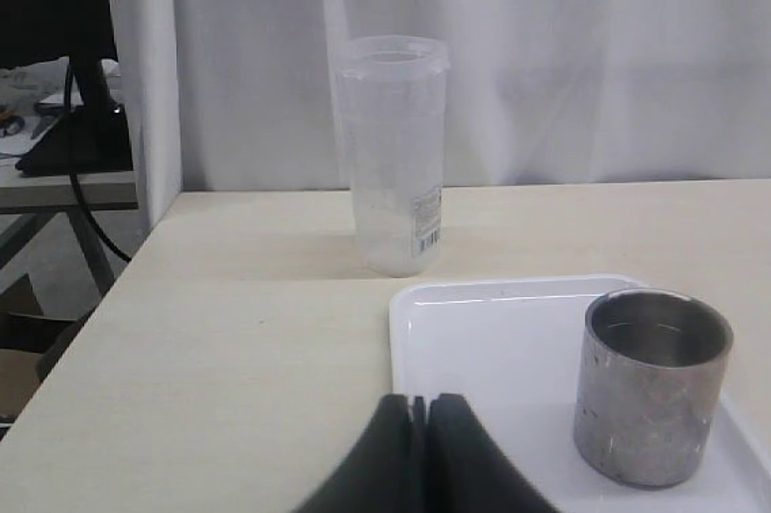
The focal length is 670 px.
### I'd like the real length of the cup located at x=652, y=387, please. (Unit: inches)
About 4.1 in.

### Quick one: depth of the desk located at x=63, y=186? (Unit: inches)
28.2 in or so.

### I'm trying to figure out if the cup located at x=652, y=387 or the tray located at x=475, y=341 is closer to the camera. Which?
The cup, by the look of it.

